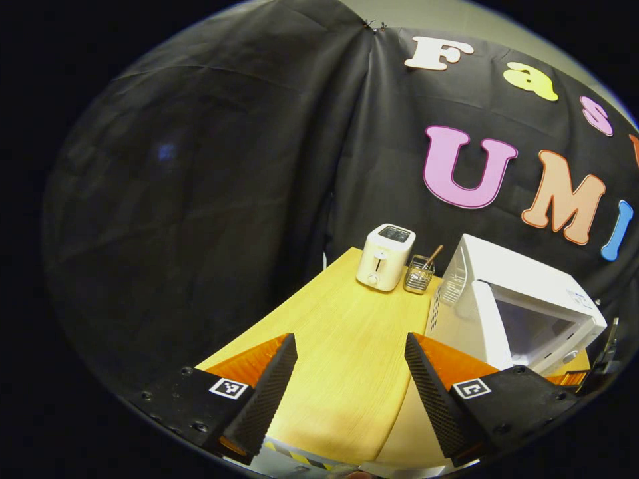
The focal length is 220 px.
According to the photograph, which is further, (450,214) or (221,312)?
(450,214)

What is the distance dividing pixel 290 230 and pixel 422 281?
490 mm

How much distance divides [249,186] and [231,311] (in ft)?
1.240

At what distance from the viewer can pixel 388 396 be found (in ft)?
0.887

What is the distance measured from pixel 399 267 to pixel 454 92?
2.626 ft

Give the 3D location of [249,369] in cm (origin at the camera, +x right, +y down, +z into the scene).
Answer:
(-4.0, 7.6, 8.8)

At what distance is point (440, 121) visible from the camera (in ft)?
1.930

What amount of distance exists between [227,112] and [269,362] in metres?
0.525

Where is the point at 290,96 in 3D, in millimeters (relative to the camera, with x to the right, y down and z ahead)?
(-109, -483, 497)

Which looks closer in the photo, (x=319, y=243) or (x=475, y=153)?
(x=475, y=153)

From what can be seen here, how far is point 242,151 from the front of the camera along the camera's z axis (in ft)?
1.483

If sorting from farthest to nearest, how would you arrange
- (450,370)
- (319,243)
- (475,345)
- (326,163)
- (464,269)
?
(319,243) → (326,163) → (464,269) → (475,345) → (450,370)

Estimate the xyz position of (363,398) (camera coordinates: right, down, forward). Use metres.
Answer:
(0.062, 0.317, 0.269)

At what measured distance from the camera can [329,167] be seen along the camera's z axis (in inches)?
31.47

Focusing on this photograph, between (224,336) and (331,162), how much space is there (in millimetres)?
783

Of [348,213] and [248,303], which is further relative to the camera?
[348,213]

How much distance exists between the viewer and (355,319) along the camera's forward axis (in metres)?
0.468

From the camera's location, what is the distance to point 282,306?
47.8 cm

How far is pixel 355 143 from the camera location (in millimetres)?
777

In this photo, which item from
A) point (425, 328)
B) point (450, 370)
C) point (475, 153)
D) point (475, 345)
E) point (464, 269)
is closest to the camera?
point (450, 370)

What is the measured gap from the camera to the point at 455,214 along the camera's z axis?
0.655 meters

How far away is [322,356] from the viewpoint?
0.359 metres

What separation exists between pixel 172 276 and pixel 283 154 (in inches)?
18.03
